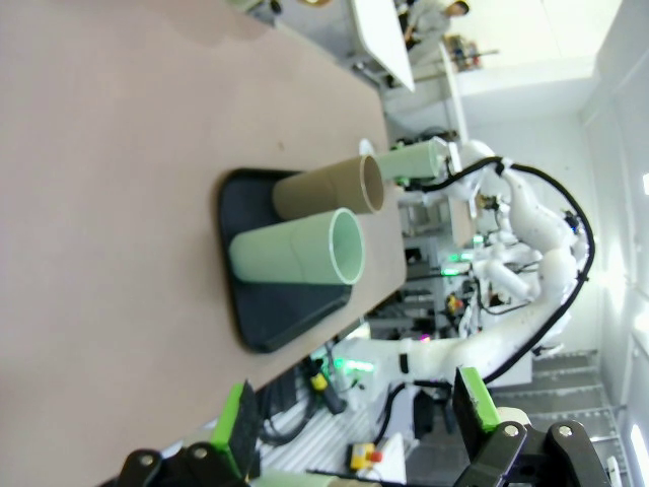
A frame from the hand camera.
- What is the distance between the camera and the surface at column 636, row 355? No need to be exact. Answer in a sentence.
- The depth of the surface at column 636, row 355 is 299 centimetres.
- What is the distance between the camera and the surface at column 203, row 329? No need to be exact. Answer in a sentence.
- The depth of the surface at column 203, row 329 is 42 centimetres.
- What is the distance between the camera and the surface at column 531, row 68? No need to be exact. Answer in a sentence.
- The depth of the surface at column 531, row 68 is 292 centimetres.
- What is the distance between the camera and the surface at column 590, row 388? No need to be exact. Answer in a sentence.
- The depth of the surface at column 590, row 388 is 391 centimetres.
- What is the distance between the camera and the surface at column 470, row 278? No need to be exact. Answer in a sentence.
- The depth of the surface at column 470, row 278 is 236 centimetres.
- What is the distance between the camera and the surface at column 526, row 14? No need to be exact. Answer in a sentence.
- The depth of the surface at column 526, row 14 is 296 centimetres.
